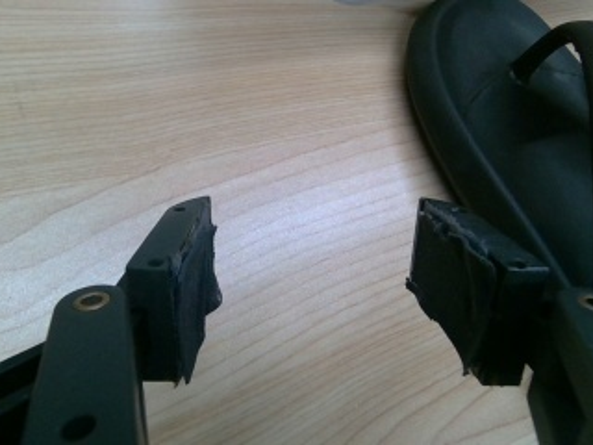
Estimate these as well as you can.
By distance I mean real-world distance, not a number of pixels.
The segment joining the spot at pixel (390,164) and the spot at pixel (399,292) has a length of 2.4 inches.
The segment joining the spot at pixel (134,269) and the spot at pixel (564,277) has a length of 6.4 inches.
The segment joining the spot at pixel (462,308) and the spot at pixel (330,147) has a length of 4.4 inches.
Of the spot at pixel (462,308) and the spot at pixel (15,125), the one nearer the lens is the spot at pixel (462,308).
